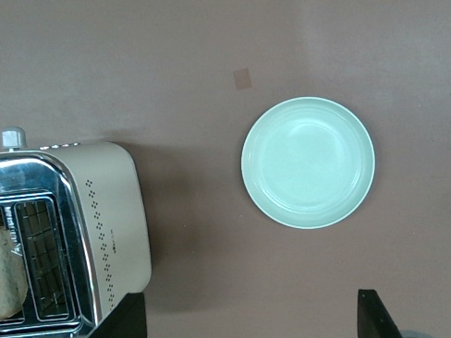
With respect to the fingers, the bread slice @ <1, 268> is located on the left.
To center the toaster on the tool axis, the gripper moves 21.9 centimeters left and 0.2 centimeters up.
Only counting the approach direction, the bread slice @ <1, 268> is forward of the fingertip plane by 22.8 centimeters.
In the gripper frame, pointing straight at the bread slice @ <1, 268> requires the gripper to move down.
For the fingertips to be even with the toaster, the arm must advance 22.4 centimeters.
